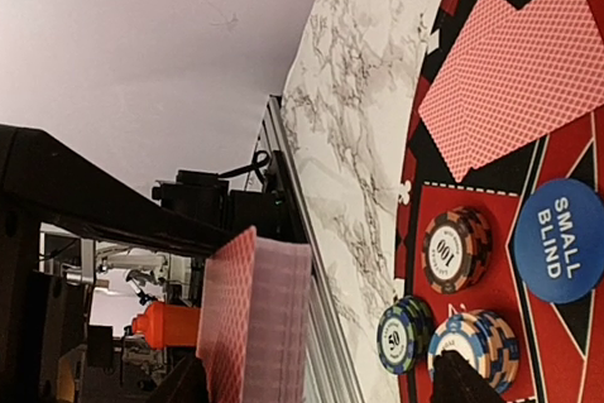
First claim: the deck is nearer the camera than the blue SMALL BLIND disc. Second claim: the blue SMALL BLIND disc is nearer the camera than the deck. Which is true, the first claim or the second claim? Return JSON. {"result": "the first claim"}
Hand placement for shoving the blue SMALL BLIND disc toward the gripper: right or left side of it, from the camera's view? Return JSON. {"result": "right"}
A robot ignoring depth compares the image sizes of the blue SMALL BLIND disc and the deck. Would it overestimate or underestimate the true size of the blue SMALL BLIND disc relative to the deck? Return JSON. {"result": "underestimate"}
Which gripper side, left or right, should face away from the blue SMALL BLIND disc for a sideways push, as the camera sees it? Return JSON. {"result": "left"}
